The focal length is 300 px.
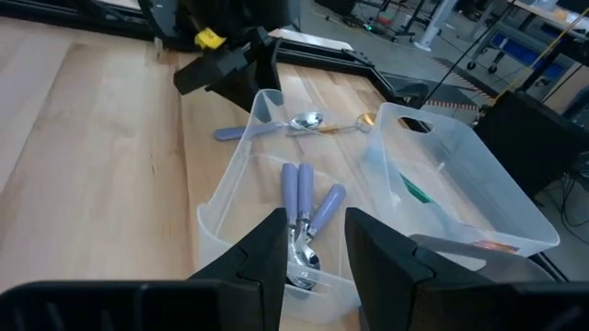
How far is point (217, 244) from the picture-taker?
0.179m

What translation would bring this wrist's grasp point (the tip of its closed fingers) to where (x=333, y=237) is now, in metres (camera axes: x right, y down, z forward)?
(0.031, 0.053, 0.194)

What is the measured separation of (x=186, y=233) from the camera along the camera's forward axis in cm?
25.6

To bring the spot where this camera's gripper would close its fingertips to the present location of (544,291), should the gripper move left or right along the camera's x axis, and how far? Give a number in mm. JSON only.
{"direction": "right", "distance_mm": 19}

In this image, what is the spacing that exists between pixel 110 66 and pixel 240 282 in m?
0.434

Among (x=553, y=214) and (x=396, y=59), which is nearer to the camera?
(x=553, y=214)

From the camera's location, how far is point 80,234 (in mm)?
227

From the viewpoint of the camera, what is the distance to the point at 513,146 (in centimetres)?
192.7

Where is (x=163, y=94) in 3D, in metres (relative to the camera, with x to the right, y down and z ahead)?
(-0.166, -0.094, 0.384)

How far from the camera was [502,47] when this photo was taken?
12.344ft

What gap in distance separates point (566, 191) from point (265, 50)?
9.954 feet

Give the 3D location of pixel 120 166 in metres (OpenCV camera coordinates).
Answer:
(-0.164, 0.000, 0.283)

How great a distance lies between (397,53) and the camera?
363.0 centimetres

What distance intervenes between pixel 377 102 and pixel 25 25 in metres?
0.551

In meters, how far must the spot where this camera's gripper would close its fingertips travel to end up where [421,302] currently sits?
0.053

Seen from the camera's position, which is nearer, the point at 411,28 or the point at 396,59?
the point at 396,59

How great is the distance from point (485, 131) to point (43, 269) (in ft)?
7.939

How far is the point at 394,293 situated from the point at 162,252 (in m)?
0.215

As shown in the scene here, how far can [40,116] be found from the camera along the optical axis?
0.973 ft

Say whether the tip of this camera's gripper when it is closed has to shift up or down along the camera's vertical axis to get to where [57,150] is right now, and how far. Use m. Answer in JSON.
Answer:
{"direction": "up", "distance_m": 0.034}

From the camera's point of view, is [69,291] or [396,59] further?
[396,59]

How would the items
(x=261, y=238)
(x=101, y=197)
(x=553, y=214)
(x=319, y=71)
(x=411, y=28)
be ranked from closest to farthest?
(x=261, y=238) → (x=101, y=197) → (x=319, y=71) → (x=553, y=214) → (x=411, y=28)

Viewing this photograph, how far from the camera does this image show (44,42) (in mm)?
383

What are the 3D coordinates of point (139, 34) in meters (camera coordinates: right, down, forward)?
(-0.236, -0.205, 0.458)

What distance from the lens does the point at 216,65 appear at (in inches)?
10.20

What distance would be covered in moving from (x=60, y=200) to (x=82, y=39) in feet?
0.952

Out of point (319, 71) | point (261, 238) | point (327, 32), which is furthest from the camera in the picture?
point (327, 32)
